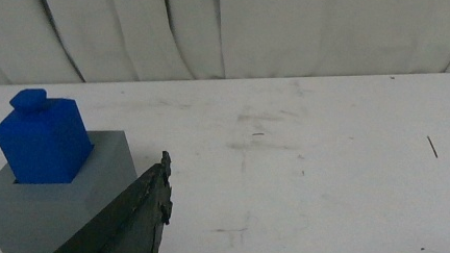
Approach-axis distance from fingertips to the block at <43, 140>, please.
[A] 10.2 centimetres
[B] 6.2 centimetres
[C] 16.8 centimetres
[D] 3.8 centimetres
C
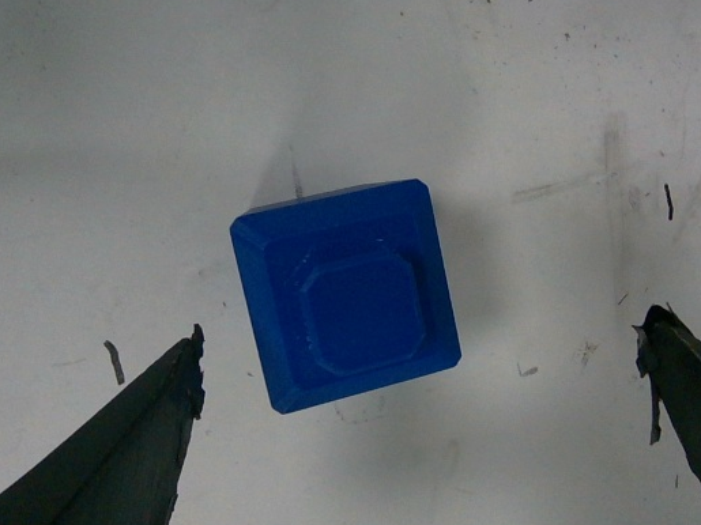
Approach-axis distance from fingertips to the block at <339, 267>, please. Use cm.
1.1 centimetres.
